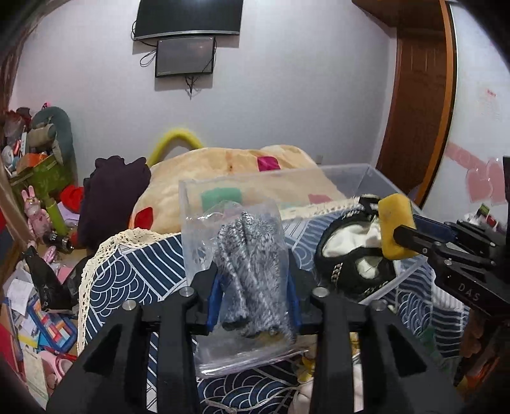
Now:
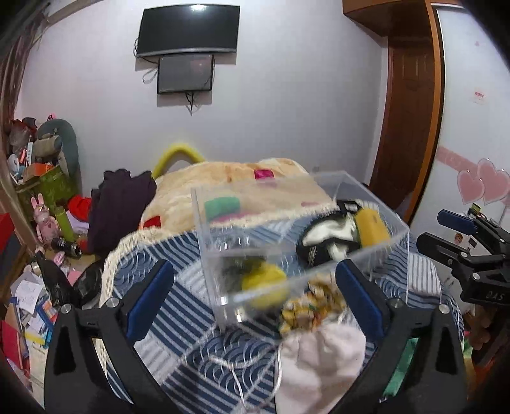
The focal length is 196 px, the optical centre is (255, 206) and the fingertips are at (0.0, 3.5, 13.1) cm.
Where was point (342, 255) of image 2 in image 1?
[373, 272]
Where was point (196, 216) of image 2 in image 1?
[184, 217]
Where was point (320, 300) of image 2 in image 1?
[354, 343]
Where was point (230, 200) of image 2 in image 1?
[230, 191]
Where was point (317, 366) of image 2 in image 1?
out of view
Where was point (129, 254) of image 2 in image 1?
[107, 263]
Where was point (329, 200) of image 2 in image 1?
[342, 195]
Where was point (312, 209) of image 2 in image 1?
[327, 206]
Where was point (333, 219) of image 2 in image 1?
[356, 221]
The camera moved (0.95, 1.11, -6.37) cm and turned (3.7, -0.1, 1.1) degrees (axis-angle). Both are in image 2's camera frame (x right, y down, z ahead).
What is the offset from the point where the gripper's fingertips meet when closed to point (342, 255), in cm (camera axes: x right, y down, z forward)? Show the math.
In image 1: (373, 272)
Lens distortion: too large to triangulate
Estimated depth ≈ 21.7 cm
Right of the camera ≈ 10.6 cm
Down from the camera ≈ 6.0 cm
From the fingertips = (right, down, depth) − fingertips = (10.6, 6.0, 21.7) − (0.0, 3.5, 13.1) = (10.6, 2.5, 8.6) cm
If I closed now, would that point be between the fingertips? no
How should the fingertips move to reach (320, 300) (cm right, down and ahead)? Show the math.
In image 1: (354, 343)
Lens distortion: too large to triangulate
Estimated depth ≈ 15.3 cm
Right of the camera ≈ 5.8 cm
Down from the camera ≈ 8.4 cm
From the fingertips = (right, down, depth) − fingertips = (5.8, 8.4, 15.3) − (0.0, 3.5, 13.1) = (5.8, 4.9, 2.2) cm
If I closed now, would that point be between the fingertips? no
